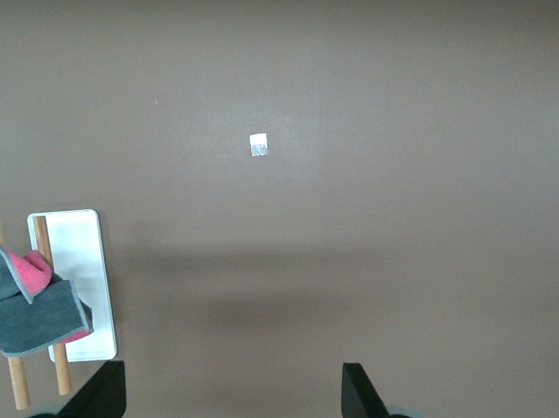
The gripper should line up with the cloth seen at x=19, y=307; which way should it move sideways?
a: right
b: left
b: left
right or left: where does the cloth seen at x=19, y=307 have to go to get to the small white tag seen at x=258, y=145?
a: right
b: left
a: right
